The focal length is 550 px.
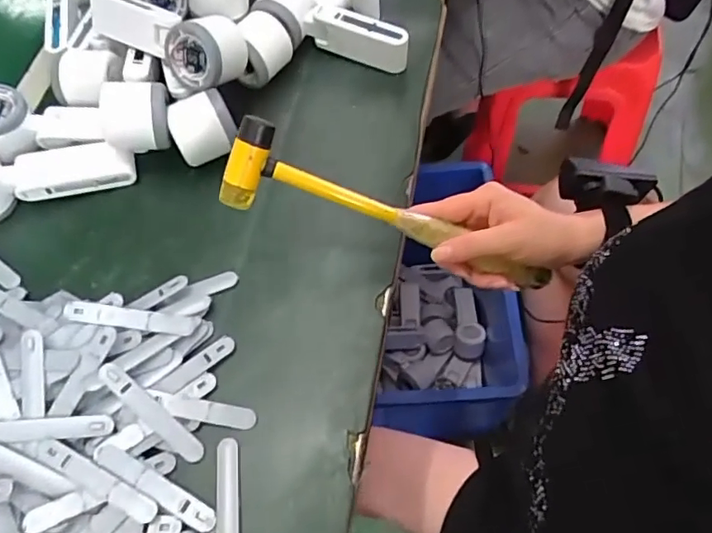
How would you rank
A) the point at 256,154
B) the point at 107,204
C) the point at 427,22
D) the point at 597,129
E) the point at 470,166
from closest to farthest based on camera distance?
the point at 256,154 → the point at 107,204 → the point at 427,22 → the point at 470,166 → the point at 597,129

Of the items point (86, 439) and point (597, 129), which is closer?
point (86, 439)

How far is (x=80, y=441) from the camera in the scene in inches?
15.30

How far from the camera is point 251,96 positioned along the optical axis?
54.7 centimetres

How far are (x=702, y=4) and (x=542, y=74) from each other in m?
0.273

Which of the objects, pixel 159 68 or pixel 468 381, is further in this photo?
pixel 468 381

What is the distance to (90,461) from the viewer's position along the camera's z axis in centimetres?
37.8

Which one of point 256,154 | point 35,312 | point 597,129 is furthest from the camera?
point 597,129

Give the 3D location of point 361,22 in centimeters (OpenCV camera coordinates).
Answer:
(0.5, -24.1, 54.1)

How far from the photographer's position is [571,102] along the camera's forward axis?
0.943 meters

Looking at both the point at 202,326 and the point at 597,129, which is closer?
the point at 202,326

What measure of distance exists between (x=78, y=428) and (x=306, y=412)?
0.160 m

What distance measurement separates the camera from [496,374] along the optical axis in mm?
1047

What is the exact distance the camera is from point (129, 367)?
16.00 inches

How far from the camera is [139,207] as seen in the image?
510 mm

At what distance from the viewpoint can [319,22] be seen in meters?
0.554

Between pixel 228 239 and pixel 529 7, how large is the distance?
62.9cm

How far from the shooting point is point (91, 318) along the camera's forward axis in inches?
16.37

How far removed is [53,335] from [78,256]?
0.100 metres

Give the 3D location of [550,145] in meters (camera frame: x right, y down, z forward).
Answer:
(0.494, -0.307, 1.390)

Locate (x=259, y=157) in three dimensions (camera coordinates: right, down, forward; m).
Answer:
(-0.066, -0.075, 0.376)

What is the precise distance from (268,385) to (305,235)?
0.135m

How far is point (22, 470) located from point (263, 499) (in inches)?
6.50
